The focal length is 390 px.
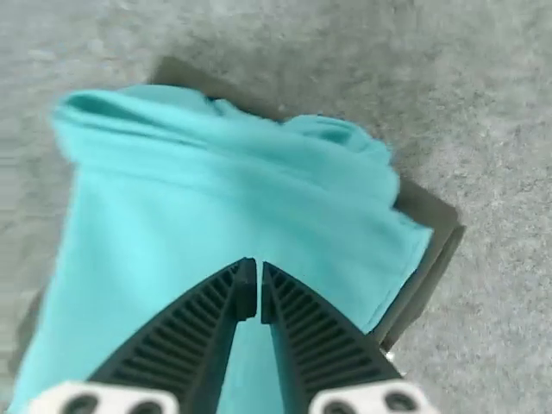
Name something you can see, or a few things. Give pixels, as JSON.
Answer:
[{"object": "teal shirt", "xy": [223, 197]}, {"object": "dark shirt", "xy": [434, 211]}]

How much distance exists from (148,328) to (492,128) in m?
0.224

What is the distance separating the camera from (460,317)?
0.794 ft

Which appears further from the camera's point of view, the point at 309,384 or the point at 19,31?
the point at 19,31

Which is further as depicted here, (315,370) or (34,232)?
(34,232)

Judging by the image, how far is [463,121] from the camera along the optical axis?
232 mm

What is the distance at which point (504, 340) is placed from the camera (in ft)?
0.803

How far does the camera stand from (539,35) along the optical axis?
22.8cm

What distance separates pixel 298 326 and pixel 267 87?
16.0 centimetres

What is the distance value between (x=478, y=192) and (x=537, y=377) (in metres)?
0.127

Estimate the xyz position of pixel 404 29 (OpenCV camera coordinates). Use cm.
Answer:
(7.5, -9.9, 22.5)

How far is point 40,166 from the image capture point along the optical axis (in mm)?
221

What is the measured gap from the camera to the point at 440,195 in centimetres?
23.5

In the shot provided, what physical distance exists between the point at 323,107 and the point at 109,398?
0.625 ft

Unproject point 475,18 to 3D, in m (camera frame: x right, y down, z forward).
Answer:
(0.117, -0.107, 0.226)

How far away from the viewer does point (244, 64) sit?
8.76 inches

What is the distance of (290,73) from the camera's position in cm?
22.4

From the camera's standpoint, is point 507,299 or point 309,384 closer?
point 309,384
